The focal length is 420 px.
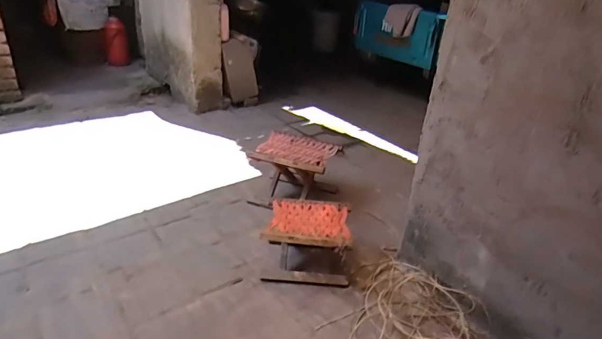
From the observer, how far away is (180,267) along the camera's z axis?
4.636 ft

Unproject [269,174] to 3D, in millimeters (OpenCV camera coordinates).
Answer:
(-153, 23, 2039)

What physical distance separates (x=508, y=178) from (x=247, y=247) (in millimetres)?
902

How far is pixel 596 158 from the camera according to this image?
0.904 metres

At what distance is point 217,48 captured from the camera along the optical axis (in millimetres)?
2656

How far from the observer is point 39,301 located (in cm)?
124.9

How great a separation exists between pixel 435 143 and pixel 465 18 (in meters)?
0.347

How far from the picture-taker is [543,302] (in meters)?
1.103

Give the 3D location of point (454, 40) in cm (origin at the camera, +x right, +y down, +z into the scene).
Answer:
(39.6, -33.2, 109.2)

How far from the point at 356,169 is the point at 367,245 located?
563 mm

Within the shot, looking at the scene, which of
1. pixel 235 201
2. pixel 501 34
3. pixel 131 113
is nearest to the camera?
pixel 501 34

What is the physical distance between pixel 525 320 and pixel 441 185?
425 millimetres

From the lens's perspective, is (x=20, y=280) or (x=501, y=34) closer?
(x=501, y=34)

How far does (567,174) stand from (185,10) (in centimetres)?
221.4

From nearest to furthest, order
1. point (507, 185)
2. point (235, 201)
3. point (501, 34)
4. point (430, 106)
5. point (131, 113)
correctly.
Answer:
point (501, 34) < point (507, 185) < point (430, 106) < point (235, 201) < point (131, 113)

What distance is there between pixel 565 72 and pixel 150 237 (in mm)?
1375

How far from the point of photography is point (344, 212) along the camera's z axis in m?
1.449

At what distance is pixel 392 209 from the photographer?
1857mm

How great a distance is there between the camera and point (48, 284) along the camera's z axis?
1.311 metres

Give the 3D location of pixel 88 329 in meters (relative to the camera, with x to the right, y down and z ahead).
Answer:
(-0.579, 0.436, 1.153)

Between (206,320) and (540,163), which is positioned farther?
(206,320)

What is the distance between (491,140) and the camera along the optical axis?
1.088 metres

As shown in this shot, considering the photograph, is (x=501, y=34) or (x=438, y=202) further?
(x=438, y=202)
